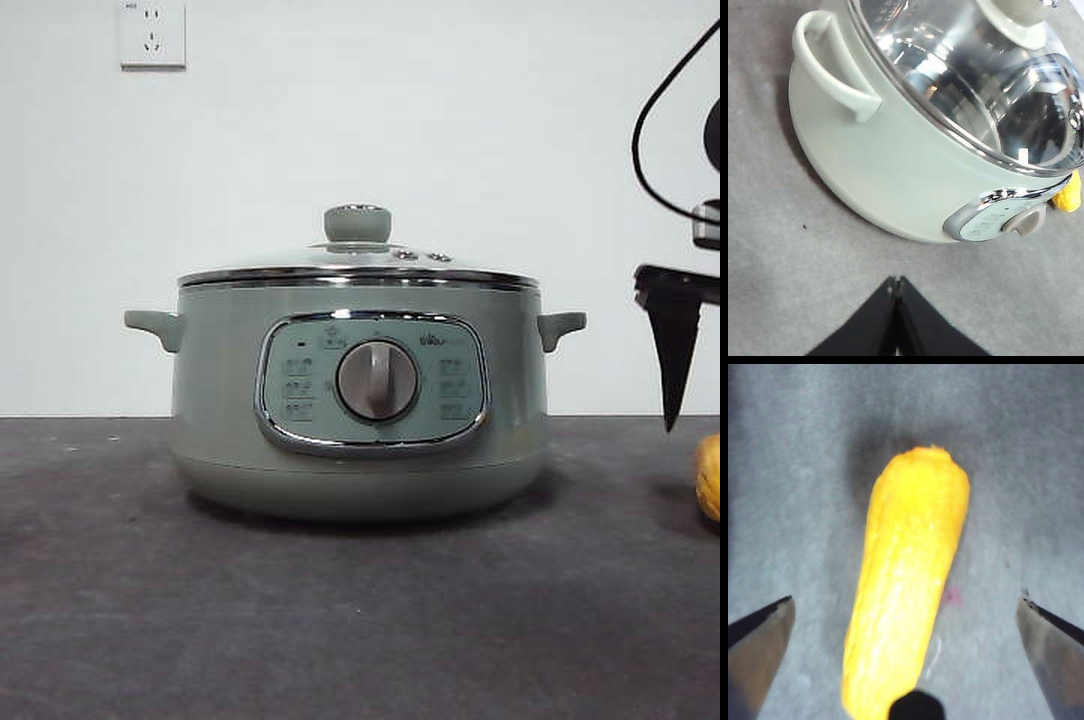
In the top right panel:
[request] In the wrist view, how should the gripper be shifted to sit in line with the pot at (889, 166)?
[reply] left by 0.4cm, then up by 0.4cm
